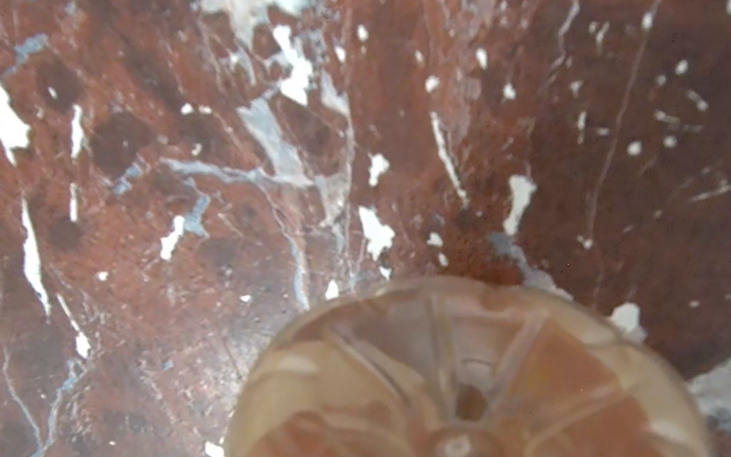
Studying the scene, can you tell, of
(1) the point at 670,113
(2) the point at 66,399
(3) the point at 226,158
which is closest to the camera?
(1) the point at 670,113

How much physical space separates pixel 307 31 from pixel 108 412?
0.10m

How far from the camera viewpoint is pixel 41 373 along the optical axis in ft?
0.45

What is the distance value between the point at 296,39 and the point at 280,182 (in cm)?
2.5

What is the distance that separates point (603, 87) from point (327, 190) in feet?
0.17

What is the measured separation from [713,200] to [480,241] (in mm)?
42

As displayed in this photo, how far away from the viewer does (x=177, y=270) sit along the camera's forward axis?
119 millimetres

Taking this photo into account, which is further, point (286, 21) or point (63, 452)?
point (63, 452)

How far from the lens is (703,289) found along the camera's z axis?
86 millimetres

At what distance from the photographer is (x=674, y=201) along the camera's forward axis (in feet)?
0.28

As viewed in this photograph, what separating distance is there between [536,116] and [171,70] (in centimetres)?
7.0

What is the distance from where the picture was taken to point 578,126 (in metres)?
0.09

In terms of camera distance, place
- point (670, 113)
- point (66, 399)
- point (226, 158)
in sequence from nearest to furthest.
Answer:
point (670, 113)
point (226, 158)
point (66, 399)

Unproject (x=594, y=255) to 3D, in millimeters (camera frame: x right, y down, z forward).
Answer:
(43, 5, 92)

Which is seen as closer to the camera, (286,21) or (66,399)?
(286,21)

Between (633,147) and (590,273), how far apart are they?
2.2 cm

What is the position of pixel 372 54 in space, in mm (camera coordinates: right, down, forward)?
(2, -28, 99)

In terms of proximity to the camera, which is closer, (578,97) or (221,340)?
(578,97)

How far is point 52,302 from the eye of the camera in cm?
13.1

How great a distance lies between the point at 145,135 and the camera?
116 mm

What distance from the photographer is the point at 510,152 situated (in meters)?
0.09

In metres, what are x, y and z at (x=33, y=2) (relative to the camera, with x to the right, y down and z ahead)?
(-0.063, -0.040, 0.119)

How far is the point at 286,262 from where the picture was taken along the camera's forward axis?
111 millimetres
